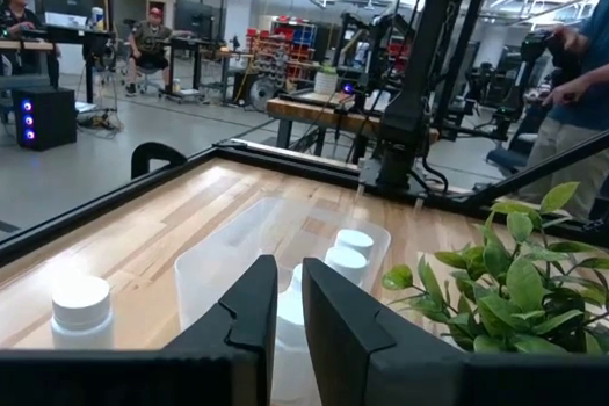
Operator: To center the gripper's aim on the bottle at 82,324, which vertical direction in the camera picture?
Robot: Down.
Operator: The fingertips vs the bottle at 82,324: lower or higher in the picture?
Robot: Higher.
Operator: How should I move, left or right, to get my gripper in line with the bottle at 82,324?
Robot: Left.
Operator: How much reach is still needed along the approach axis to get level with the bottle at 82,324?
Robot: Roughly 105 millimetres.
